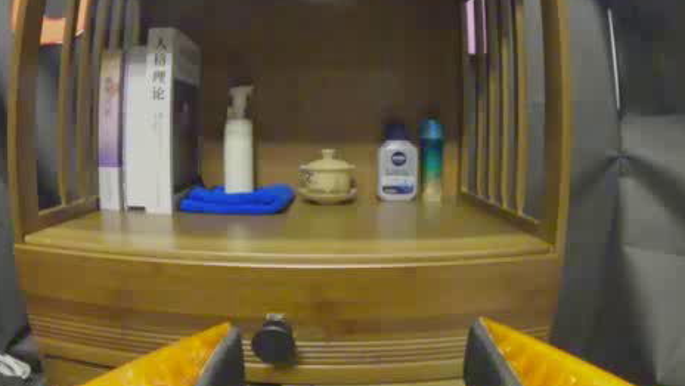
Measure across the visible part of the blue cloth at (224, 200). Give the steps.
Actual span ≈ 14.4 cm
Edges: (183, 202), (291, 199)
Apparent span = sqrt((291 - 183)^2 + (202 - 199)^2) = 108 px
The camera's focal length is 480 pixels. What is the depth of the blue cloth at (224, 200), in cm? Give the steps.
Depth = focal length * actual span / apparent span = 480 * 14.4 / 108 = 64.0 cm
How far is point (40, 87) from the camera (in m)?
1.01
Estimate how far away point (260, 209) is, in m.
0.59
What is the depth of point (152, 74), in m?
0.57
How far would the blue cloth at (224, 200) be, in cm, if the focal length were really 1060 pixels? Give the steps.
Depth = focal length * actual span / apparent span = 1060 * 14.4 / 108 = 141.3 cm
